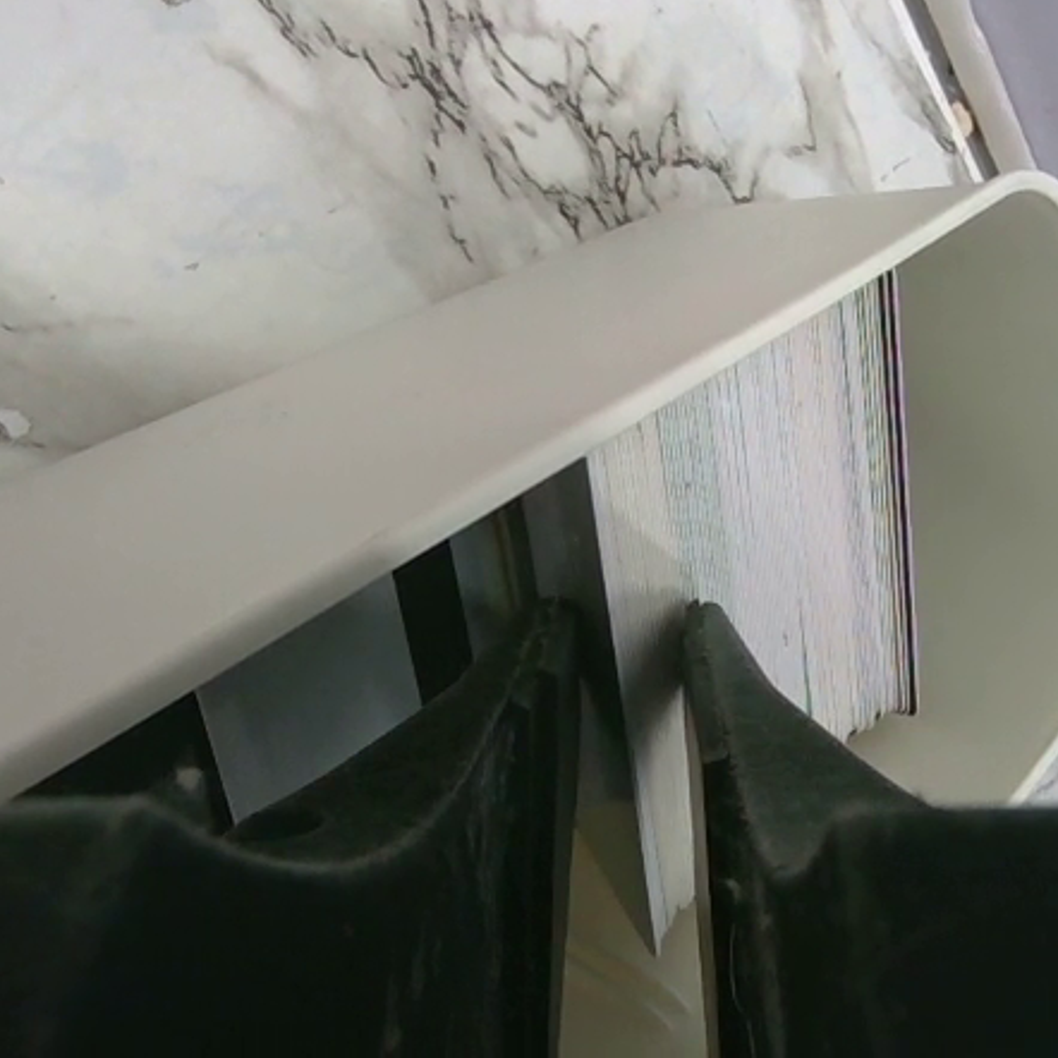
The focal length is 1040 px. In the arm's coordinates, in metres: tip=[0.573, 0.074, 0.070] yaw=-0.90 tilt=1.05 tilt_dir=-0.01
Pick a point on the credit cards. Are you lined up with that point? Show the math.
Credit cards: pixel (798, 506)
Spot straight below the gripper: (630, 621)
Offset right in the image ≈ 0.034 m
Offset up in the image ≈ 0.014 m
Image right, in the arm's axes = (cos(yaw), sin(yaw)) = (cos(-0.90), sin(-0.90)) = (0.622, -0.783)
Image up, in the arm's axes = (-sin(yaw), cos(yaw)) = (0.783, 0.622)
Move = offset right × image right + offset up × image up = 0.034 × (0.622, -0.783) + 0.014 × (0.783, 0.622) = (0.032, -0.018) m
New position = tip + move = (0.573, 0.074) + (0.032, -0.018) = (0.605, 0.056) m
Length of the move = √(0.032² + (-0.018)²) = 0.037 m
Lined up (within 0.02 m)? 0.037 ≥ 0.02, so no
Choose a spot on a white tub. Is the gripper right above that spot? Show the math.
White tub: pixel (367, 460)
Spot straight below the gripper: (630, 621)
Offset right in the image ≈ -0.048 m
Offset up in the image ≈ 0.028 m
Image right, in the arm's axes = (cos(yaw), sin(yaw)) = (cos(-0.90), sin(-0.90)) = (0.622, -0.783)
Image up, in the arm's axes = (-sin(yaw), cos(yaw)) = (0.783, 0.622)
Move = offset right × image right + offset up × image up = -0.048 × (0.622, -0.783) + 0.028 × (0.783, 0.622) = (-0.008, 0.055) m
New position = tip + move = (0.573, 0.074) + (-0.008, 0.055) = (0.565, 0.129) m
Length of the move = √((-0.008)² + 0.055²) = 0.056 m
Lined up (within 0.02 m)? 0.056 ≥ 0.02, so no
